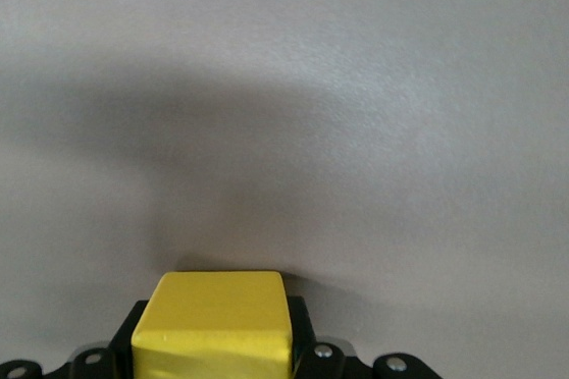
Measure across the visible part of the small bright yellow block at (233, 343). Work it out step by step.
Real span ≈ 4.8 cm
Edge pixels: (132, 343), (291, 343)
Apparent span = 291 - 132 = 159 px
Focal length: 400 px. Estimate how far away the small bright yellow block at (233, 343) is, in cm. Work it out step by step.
Depth = focal length * real span / apparent span = 400 * 4.8 / 159 = 12.1 cm
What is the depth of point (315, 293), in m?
0.17
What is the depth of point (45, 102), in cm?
15.5
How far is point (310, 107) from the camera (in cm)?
15.1
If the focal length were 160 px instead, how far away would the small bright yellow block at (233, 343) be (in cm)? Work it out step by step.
Depth = focal length * real span / apparent span = 160 * 4.8 / 159 = 4.8 cm
